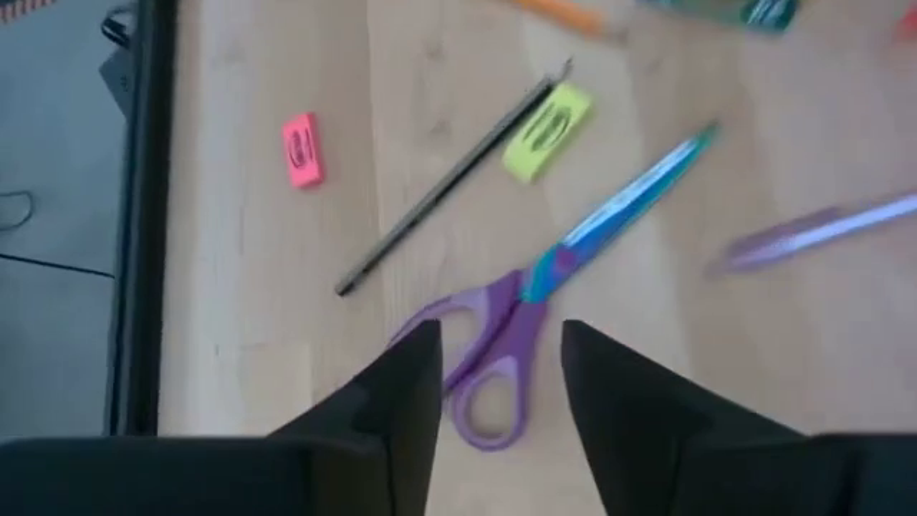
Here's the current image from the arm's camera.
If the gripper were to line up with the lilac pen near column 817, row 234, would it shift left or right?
right
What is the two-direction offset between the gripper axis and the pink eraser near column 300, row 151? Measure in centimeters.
10.7 centimeters left and 2.3 centimeters up
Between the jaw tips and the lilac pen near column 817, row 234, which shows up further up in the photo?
the lilac pen near column 817, row 234
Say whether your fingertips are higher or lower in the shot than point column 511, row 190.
lower
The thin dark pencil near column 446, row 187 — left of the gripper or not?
yes
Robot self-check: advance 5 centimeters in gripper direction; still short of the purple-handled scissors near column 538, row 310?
yes
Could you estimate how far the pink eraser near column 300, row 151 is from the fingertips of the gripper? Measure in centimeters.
21.4 centimeters
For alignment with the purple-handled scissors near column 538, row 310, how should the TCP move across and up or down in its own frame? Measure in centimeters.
2.5 centimeters right and 3.8 centimeters down
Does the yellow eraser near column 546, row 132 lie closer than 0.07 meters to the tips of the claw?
no
